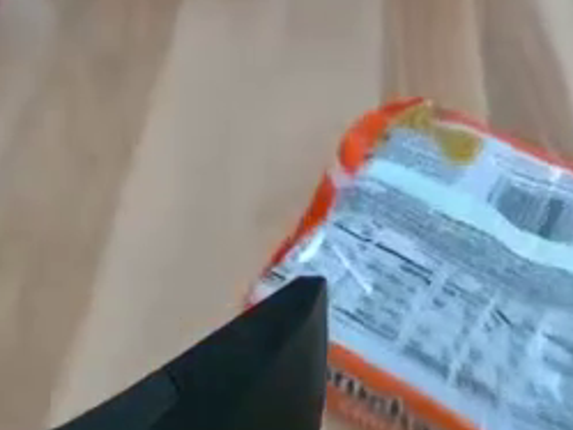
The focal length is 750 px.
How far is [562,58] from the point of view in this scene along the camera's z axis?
31.8cm

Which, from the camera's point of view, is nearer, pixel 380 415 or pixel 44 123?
pixel 380 415

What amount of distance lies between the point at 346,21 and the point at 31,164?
0.147 meters

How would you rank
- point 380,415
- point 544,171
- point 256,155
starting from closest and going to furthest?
point 380,415, point 544,171, point 256,155

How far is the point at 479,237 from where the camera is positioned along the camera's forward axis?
0.221 metres

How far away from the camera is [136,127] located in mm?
292

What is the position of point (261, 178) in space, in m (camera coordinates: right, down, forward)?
(-0.008, -0.013, 0.273)

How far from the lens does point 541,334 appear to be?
0.199 meters

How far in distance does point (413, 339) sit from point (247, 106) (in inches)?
5.26

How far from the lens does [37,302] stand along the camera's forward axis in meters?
0.240

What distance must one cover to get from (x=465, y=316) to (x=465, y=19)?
0.597 ft

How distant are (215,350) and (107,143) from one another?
21.6 centimetres

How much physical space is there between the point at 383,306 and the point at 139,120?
134mm

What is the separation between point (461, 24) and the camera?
0.335m

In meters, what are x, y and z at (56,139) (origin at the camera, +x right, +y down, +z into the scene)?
(-0.082, -0.028, 0.287)

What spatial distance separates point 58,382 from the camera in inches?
8.76

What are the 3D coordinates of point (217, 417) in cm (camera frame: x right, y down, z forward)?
(-0.6, 1.8, 6.8)

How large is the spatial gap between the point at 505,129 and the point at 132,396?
243 millimetres

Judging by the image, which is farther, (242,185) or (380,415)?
(242,185)

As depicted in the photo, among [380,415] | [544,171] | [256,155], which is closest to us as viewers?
[380,415]

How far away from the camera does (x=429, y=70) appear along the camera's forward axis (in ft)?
1.025

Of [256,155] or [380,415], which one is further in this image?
[256,155]

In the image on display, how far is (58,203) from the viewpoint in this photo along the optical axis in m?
0.267
